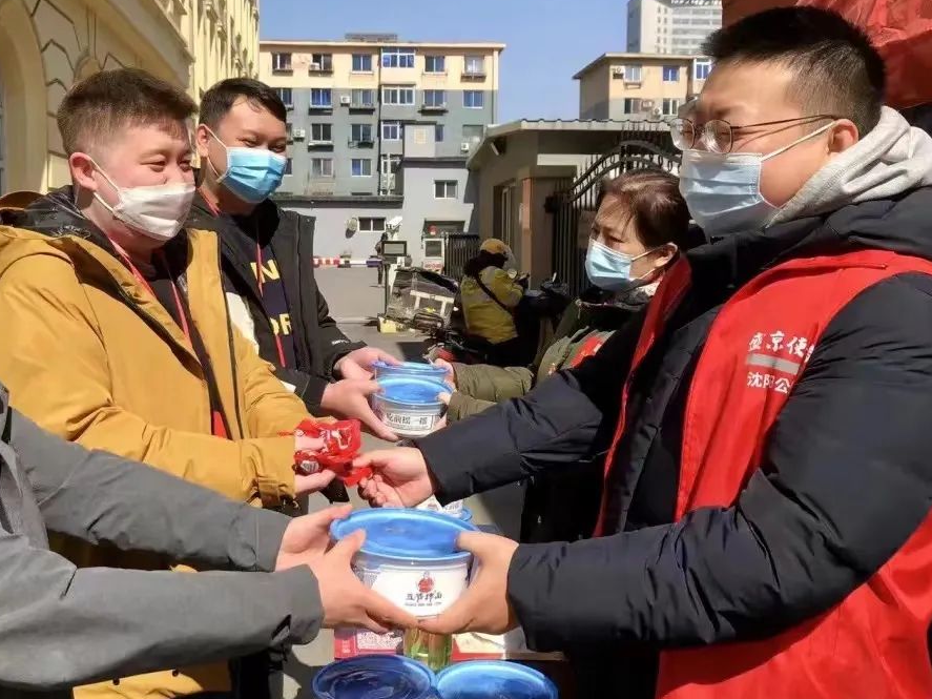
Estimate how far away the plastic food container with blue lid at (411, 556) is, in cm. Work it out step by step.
Opposite edges: (331, 528), (473, 527)
Actual size ≈ 30.0 cm
Apparent size = √((473 - 331)² + (528 - 527)²) = 142 px
Focal length ≈ 780 px
Depth = focal length × actual size / apparent size = 780 × 30.0 / 142 = 164.8 cm
